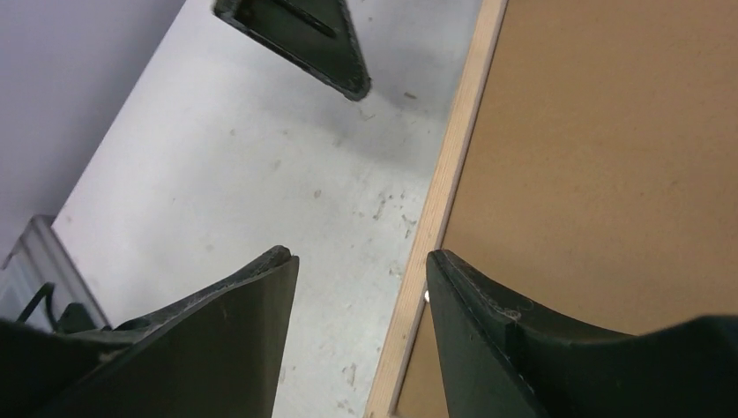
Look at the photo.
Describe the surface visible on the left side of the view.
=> Scuffed white tabletop
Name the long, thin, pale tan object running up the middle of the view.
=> Wooden strip
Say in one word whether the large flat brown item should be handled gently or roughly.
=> Gently
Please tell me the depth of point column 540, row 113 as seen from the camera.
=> ~25.0 centimetres
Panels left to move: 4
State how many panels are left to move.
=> There are 4 panels left to move.
